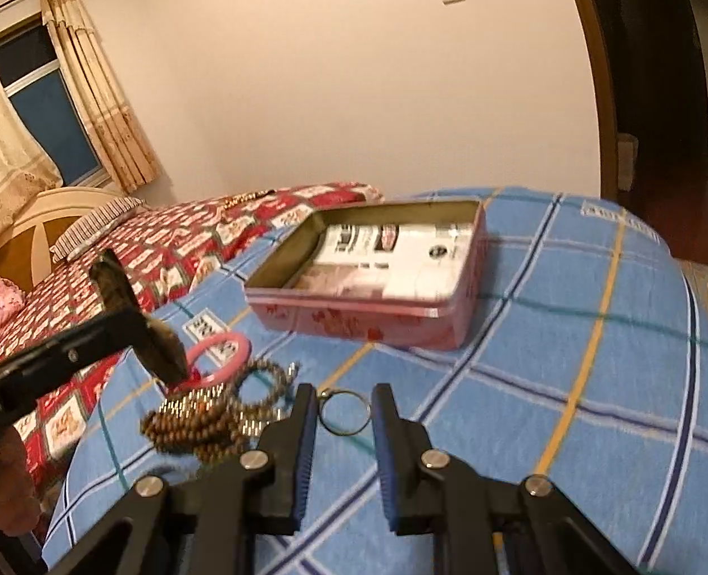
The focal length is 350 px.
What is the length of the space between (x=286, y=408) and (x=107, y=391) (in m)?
0.237

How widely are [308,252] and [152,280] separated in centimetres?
32.3

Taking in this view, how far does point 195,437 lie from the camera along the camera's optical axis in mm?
210

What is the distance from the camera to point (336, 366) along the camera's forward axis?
0.257 m

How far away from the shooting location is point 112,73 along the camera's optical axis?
155.4 cm

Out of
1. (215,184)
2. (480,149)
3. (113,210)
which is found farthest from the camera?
(215,184)

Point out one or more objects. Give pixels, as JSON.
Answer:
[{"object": "metal ring", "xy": [344, 413]}]

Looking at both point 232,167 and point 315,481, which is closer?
point 315,481

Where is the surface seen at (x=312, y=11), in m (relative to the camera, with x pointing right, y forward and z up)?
(-0.162, 1.153, 1.227)

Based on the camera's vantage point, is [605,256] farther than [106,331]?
Yes

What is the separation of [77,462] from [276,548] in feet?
0.788

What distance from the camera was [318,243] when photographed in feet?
1.346

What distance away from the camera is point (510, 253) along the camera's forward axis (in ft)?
0.967

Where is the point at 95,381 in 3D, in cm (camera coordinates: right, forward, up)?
(-35.3, 36.0, -12.4)

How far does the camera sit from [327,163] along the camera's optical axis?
5.601 feet

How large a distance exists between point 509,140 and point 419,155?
1.350 ft

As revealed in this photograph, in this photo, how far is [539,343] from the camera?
8.16 inches

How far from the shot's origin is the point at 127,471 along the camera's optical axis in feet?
0.687
